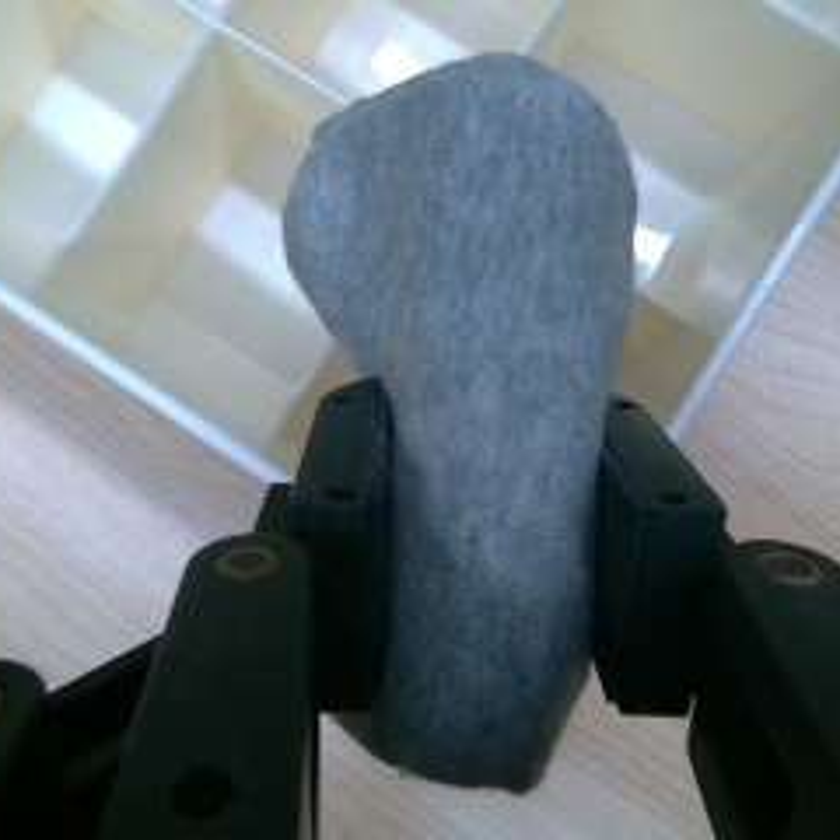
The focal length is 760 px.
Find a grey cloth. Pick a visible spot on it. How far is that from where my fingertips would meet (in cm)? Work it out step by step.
Where the fingertips would meet: at (471, 464), depth ~ 11.2 cm
Grey cloth: at (460, 194), depth ~ 8.2 cm
Forward = object depth - fingertip depth = 8.2 - 11.2 = -3.0 cm
Right of the fingertips ~ -0.4 cm
Down from the fingertips ~ -3.1 cm
Total distance = sqrt(forward**2 + right**2 + down**2) = sqrt((-3.0)**2 + (-0.4)**2 + (-3.1)**2) = 4.3 cm
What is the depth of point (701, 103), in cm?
19.1
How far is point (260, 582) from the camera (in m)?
0.07
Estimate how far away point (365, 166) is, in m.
0.09
